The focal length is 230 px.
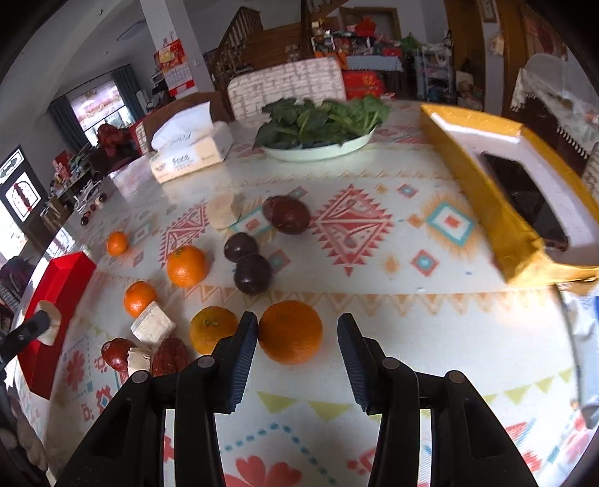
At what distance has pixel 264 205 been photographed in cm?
20.0

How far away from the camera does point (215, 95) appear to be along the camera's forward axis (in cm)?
67.2

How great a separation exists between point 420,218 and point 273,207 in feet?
0.414

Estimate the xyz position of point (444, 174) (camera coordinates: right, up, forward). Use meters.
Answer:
(0.169, 0.095, 0.208)

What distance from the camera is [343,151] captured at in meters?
0.259

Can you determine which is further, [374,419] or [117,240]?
[117,240]

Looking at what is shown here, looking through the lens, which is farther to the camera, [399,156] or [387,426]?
[399,156]

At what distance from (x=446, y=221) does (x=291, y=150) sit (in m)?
0.194

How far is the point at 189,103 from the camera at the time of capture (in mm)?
677

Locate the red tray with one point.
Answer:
(56, 299)

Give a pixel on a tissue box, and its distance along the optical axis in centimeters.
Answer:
[191, 153], 32.0 centimeters

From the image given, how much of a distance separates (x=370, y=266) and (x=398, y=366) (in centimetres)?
9.2

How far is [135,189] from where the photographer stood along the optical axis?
1.350 feet

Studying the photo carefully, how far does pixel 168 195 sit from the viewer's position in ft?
1.056

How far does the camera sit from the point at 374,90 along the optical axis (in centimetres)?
154.6

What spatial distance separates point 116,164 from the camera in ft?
8.073

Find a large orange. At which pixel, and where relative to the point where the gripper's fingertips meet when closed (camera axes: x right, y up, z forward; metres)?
(290, 331), offset (-0.004, 0.001, -0.020)

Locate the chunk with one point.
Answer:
[54,324]

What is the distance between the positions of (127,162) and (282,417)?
379.1cm

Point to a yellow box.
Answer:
[498, 209]

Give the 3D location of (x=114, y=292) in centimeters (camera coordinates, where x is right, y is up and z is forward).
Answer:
(-21.5, -3.9, 20.9)

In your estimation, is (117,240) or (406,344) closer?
(406,344)
